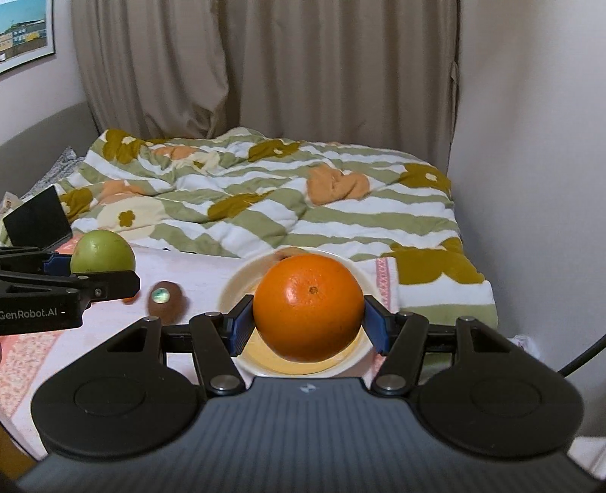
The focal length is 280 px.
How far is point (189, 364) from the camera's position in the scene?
0.276 metres

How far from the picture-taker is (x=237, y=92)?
4.261 ft

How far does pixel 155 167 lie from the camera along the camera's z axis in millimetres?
1046

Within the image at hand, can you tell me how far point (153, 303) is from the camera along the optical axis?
316 millimetres

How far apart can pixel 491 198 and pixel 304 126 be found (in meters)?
0.985

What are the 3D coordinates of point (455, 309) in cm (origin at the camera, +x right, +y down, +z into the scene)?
(27.2, 13.7, 45.4)

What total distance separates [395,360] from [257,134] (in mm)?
1430

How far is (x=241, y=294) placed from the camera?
1.188ft

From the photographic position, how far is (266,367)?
0.938 ft

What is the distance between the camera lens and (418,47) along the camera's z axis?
40.46 inches

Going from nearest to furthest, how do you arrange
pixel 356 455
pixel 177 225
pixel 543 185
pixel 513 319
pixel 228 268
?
pixel 356 455
pixel 228 268
pixel 543 185
pixel 513 319
pixel 177 225

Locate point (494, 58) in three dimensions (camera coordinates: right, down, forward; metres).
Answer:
(0.639, -0.597, 0.659)

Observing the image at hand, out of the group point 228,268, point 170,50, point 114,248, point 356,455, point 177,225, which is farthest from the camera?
point 170,50

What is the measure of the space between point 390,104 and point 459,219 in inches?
25.62

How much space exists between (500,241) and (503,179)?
0.196 meters

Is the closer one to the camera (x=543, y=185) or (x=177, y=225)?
(x=543, y=185)

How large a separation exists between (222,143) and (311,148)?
1.431 feet

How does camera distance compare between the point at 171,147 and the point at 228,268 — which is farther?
the point at 171,147

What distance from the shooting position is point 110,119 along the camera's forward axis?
4.510 ft

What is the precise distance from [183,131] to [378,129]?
1.041 metres

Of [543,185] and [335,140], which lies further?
[335,140]

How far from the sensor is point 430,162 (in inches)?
53.29

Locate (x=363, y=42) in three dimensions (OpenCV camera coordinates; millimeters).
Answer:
(263, -881, 1064)
